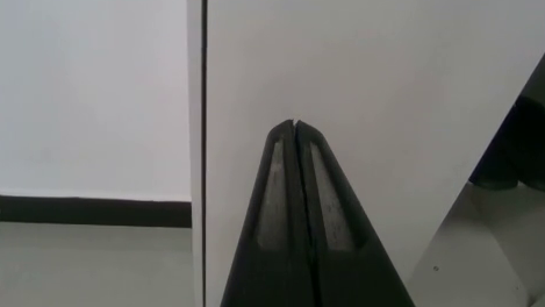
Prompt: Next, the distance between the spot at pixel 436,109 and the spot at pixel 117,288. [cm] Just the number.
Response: 54.9

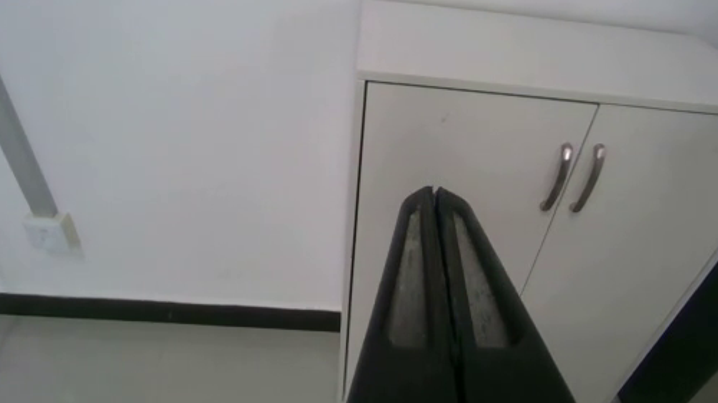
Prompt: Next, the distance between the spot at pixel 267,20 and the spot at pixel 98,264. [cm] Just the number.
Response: 60.3

